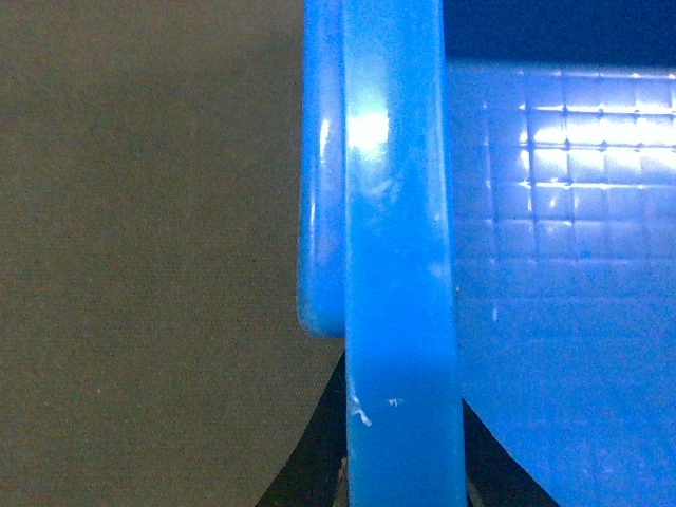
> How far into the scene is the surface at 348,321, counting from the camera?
65 mm
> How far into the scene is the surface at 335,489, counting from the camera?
63 mm
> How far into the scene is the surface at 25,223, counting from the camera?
251 mm
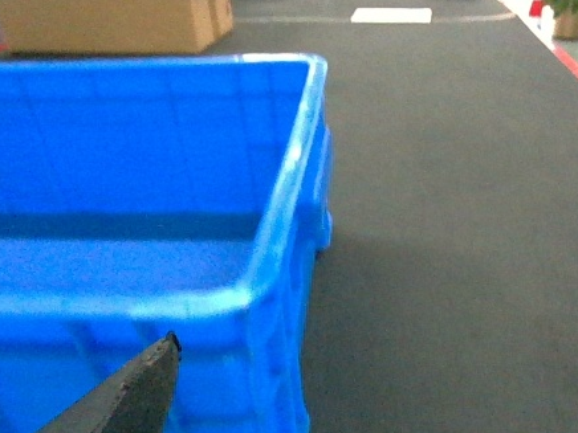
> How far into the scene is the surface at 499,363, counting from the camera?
375 mm
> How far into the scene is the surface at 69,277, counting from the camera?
497 mm
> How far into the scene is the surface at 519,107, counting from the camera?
826 mm
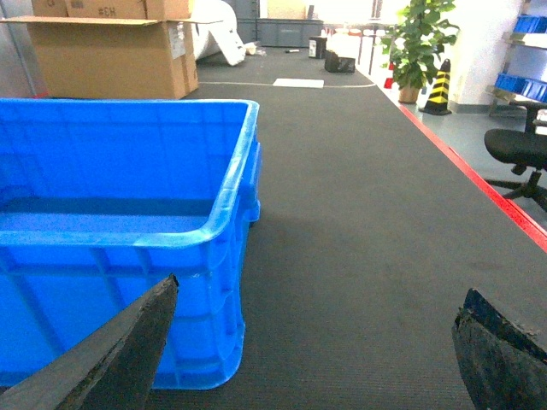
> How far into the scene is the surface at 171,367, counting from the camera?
283 mm
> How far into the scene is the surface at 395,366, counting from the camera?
319 mm
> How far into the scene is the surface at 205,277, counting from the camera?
235 mm
